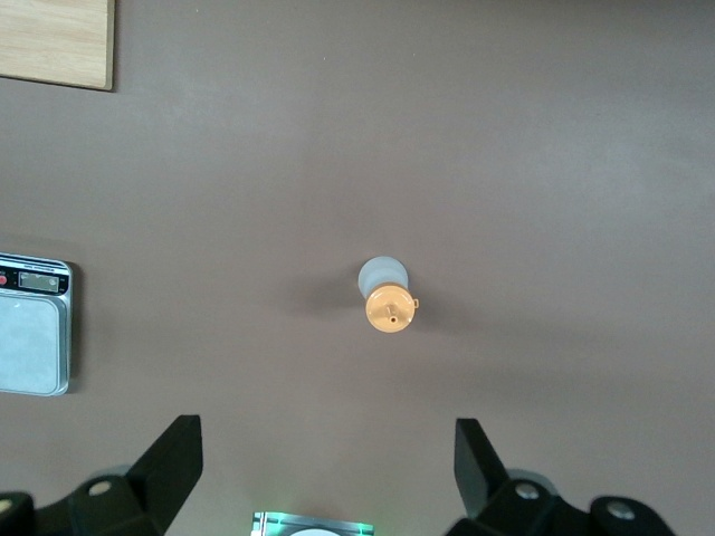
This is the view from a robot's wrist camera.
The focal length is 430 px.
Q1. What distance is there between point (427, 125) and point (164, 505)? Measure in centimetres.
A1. Approximately 55.3 cm.

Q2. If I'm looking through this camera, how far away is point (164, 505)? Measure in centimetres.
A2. Approximately 12.2 cm.

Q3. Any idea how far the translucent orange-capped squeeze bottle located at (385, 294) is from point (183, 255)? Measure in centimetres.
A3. Approximately 32.2 cm.

